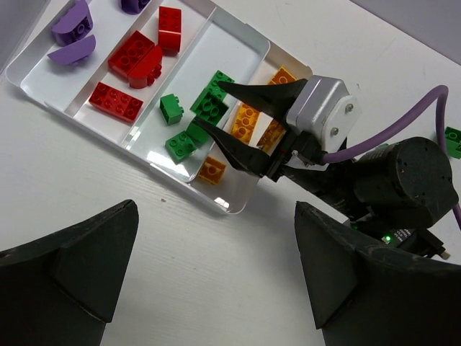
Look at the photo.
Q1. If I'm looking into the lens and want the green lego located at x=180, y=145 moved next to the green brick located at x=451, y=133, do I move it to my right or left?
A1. left

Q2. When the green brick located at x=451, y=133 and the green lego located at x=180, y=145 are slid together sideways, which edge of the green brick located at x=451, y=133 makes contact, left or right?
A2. left

